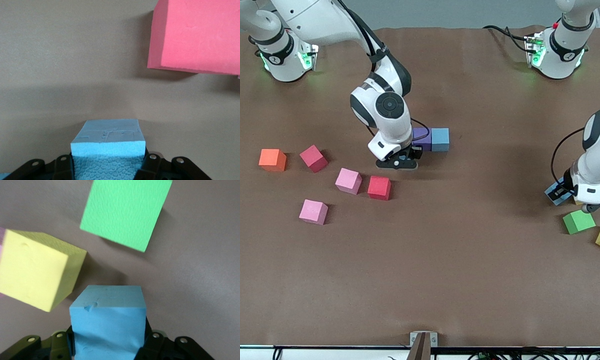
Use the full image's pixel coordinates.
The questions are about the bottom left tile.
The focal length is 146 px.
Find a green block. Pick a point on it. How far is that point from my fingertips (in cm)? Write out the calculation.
Where the fingertips would meet: at (112, 326), depth: about 16.4 cm
Green block: at (125, 212), depth: about 11.9 cm
Ahead = object depth - fingertip depth = 11.9 - 16.4 = -4.5 cm
Right of the fingertips: about 1.4 cm
Down from the fingertips: about -11.1 cm
Total distance = sqrt(ahead^2 + right^2 + down^2) = sqrt((-4.5)^2 + 1.4^2 + (-11.1)^2) = 12.1 cm
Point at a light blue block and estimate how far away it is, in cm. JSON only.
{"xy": [107, 324], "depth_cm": 11.3}
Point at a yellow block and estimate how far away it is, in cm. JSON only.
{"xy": [38, 268], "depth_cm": 13.5}
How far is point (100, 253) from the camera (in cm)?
18.8
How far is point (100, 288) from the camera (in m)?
0.16
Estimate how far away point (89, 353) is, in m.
0.12
